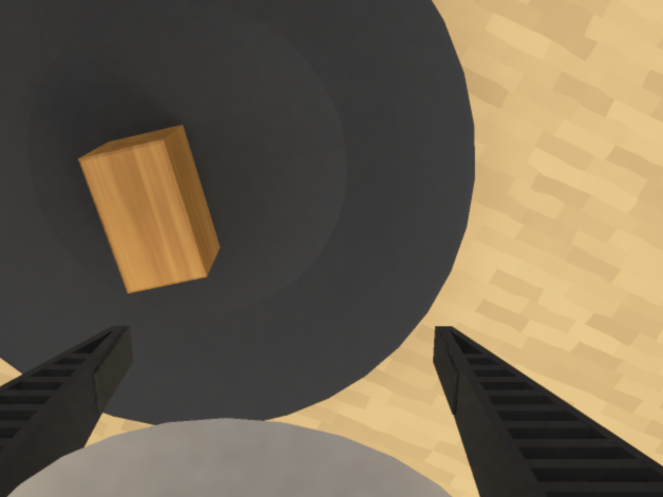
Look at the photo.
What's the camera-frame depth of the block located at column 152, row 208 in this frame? It's 24.3 centimeters away.
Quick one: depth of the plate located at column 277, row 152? That's 27.4 centimeters.
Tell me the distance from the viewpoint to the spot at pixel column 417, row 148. The spot at pixel column 417, row 148 sits about 26.2 centimeters away.
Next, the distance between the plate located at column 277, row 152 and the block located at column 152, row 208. My estimate is 6.2 centimeters.
